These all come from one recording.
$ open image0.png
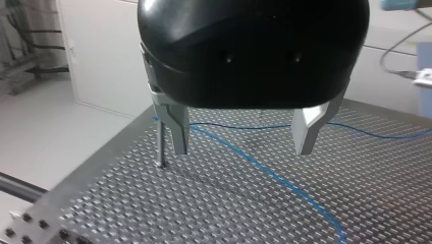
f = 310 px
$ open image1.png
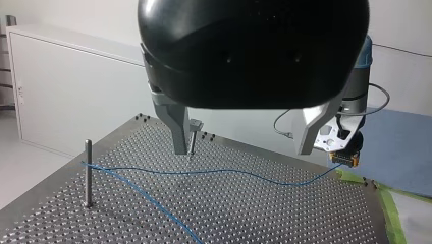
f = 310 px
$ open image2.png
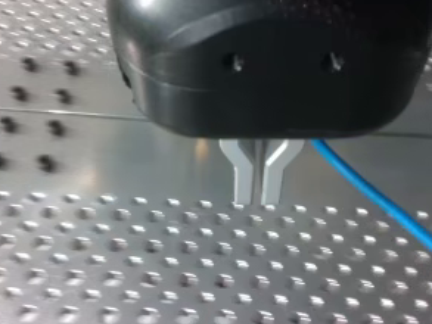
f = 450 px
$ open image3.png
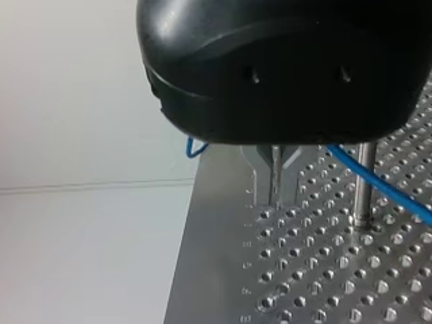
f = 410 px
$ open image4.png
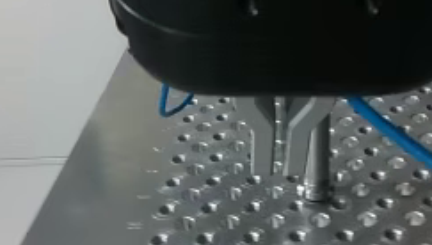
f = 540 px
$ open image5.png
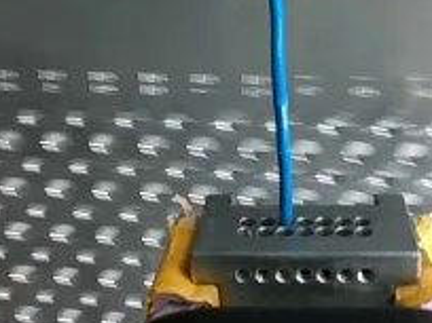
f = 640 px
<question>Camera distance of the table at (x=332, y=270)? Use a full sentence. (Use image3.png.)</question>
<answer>The distance from the camera to the table at (x=332, y=270) is 26.1 cm.</answer>
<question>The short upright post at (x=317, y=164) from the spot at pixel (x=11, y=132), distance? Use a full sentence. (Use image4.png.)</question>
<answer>Measured in 3D, the distance from the short upright post at (x=317, y=164) to the spot at pixel (x=11, y=132) is 131.3 cm.</answer>
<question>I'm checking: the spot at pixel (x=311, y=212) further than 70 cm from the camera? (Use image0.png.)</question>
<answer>No</answer>
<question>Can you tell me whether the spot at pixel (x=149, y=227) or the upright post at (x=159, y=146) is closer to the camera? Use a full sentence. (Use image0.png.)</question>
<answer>For the spot at pixel (x=149, y=227) versus the upright post at (x=159, y=146), closer to the camera is the spot at pixel (x=149, y=227).</answer>
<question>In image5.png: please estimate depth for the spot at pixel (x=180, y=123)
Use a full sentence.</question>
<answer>The spot at pixel (x=180, y=123) appears at a camera distance of 24.9 cm.</answer>
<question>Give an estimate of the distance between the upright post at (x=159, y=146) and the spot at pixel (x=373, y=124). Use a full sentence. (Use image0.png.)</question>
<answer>Measured in 3D, the distance from the upright post at (x=159, y=146) to the spot at pixel (x=373, y=124) is 55.2 cm.</answer>
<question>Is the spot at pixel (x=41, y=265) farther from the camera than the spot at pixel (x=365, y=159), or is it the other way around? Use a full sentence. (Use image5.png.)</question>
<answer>Between the spot at pixel (x=41, y=265) and the spot at pixel (x=365, y=159), the more distant from the lens is the spot at pixel (x=41, y=265).</answer>
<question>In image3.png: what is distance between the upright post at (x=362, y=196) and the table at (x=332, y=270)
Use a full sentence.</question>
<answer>distance from the upright post at (x=362, y=196) to the table at (x=332, y=270) is roughly 5.6 cm</answer>
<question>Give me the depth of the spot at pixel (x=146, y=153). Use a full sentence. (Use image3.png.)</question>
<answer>By my estimate, the spot at pixel (x=146, y=153) is 142.8 cm from the camera.</answer>
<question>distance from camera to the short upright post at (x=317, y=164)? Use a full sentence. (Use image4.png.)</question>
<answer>In camera coordinates, the short upright post at (x=317, y=164) has a depth of 23.8 cm.</answer>
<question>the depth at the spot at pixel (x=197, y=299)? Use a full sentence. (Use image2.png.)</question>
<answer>The distance from the camera to the spot at pixel (x=197, y=299) is 23.9 cm.</answer>
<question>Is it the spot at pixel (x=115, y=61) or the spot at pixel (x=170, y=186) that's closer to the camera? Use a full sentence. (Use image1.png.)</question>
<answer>Between the spot at pixel (x=115, y=61) and the spot at pixel (x=170, y=186), the one closer to the camera is the spot at pixel (x=170, y=186).</answer>
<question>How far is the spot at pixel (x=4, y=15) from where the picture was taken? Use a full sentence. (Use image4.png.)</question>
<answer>Measured from the camera, the spot at pixel (x=4, y=15) is 122.8 cm away.</answer>
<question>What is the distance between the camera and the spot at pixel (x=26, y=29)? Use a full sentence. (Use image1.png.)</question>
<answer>The z-distance from the camera to the spot at pixel (x=26, y=29) is 164.4 cm.</answer>
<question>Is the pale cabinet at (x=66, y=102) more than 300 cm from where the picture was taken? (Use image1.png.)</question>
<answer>No</answer>
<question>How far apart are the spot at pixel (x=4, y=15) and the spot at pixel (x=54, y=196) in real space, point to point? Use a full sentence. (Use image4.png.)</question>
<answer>A straight line from the spot at pixel (x=4, y=15) to the spot at pixel (x=54, y=196) would be 106.9 cm long.</answer>
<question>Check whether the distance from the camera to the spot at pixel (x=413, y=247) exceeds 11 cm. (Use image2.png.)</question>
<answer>Yes</answer>
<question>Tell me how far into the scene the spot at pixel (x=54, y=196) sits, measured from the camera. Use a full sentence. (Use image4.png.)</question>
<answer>The camera sees the spot at pixel (x=54, y=196) at a depth of 27.0 cm.</answer>
